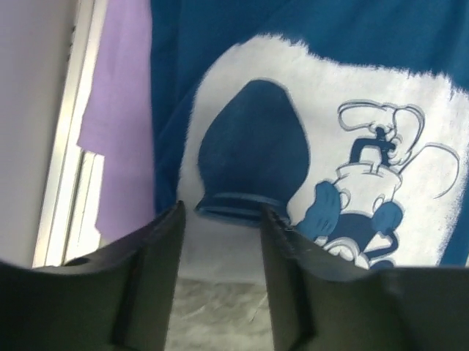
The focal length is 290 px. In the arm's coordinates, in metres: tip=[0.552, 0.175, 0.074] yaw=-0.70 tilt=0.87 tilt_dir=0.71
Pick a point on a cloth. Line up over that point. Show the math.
Cloth: pixel (116, 126)
Where the gripper would land: (217, 206)
Error right in the picture ≈ -0.059 m
Error up in the picture ≈ 0.046 m
Picture right, in the arm's axes = (cos(yaw), sin(yaw)) = (cos(-0.70), sin(-0.70)) = (0.765, -0.644)
Picture up, in the arm's axes = (-sin(yaw), cos(yaw)) = (0.644, 0.765)
Move = error right × picture right + error up × picture up = -0.059 × (0.765, -0.644) + 0.046 × (0.644, 0.765) = (-0.016, 0.073) m
Goal = tip + move = (0.552, 0.175) + (-0.016, 0.073) = (0.536, 0.248) m
Distance to move = √((-0.016)² + 0.073²) = 0.075 m
Lined up before moving (within 0.02 m)? 0.075 ≥ 0.02, so no
